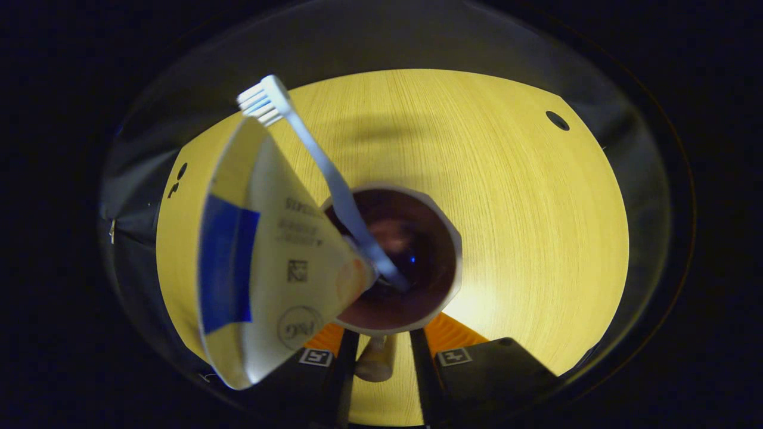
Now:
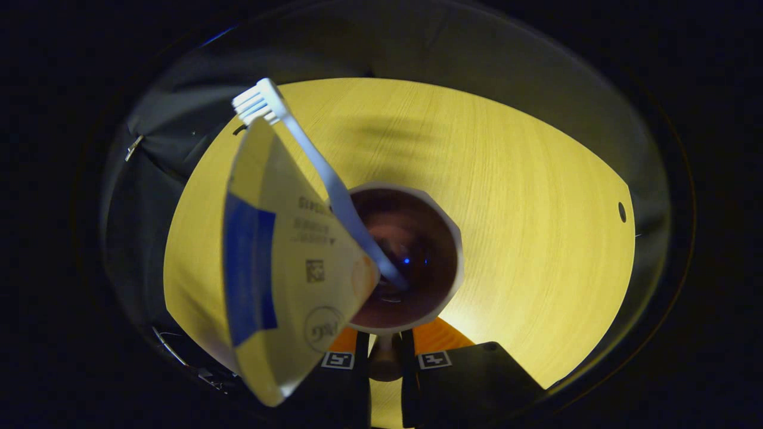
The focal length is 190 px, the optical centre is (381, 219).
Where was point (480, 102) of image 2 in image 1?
[311, 86]
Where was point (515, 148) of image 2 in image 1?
[342, 110]
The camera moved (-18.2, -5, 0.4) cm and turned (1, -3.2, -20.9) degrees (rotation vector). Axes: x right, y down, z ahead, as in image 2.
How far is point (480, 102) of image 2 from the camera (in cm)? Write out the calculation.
Same point in image 1: (311, 86)
Lens distortion: too large to triangulate
Depth ~ 24.1 cm
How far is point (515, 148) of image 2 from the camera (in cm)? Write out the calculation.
Same point in image 1: (342, 110)
Lens distortion: too large to triangulate
Depth ~ 21.8 cm
